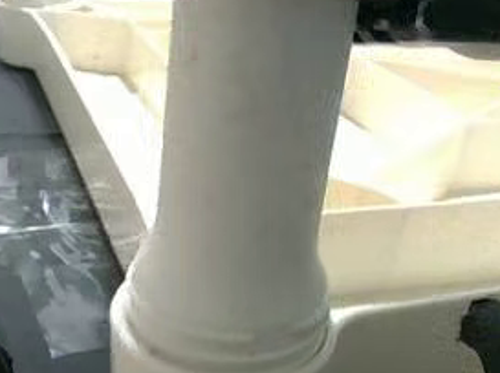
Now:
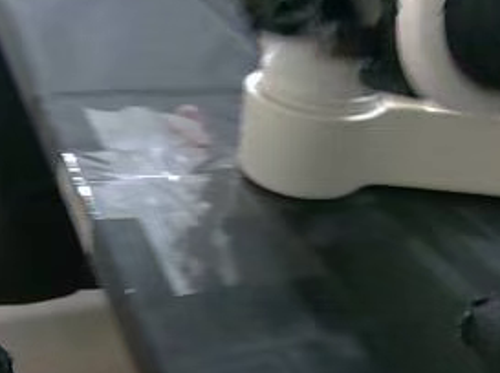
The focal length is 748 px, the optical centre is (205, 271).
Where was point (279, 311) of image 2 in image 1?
hidden
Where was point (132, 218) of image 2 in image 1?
[15, 276]
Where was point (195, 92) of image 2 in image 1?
hidden
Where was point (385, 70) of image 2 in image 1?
moved
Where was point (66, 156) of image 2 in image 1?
out of view
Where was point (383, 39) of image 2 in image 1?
moved
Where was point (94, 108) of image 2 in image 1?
out of view
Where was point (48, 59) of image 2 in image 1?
out of view
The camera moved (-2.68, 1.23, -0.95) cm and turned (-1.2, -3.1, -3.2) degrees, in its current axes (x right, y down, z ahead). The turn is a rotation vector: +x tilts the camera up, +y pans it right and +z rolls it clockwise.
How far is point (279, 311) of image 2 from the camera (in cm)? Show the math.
Match in image 1: hidden, so can't triangulate
Depth by eye: about 24.5 cm
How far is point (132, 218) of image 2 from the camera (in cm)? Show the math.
Match in image 1: (15, 276)
Lens distortion: small
With the camera's turn undone = (15, 276) rotated by (1.2, 3.1, 3.2) degrees = (58, 251)
Shift in x = 58 - 132 = -74 px
Pixels from centre = 58 - 205 = -147 px
Depth = (focal length * move right - pixels from centre * move ahead) / shift = (748 * (-2.68) - (-147) * (-0.95)) / (-74) = (-2004.64 - 139.65) / (-74) = -2144.29 / (-74) = 29.0 cm
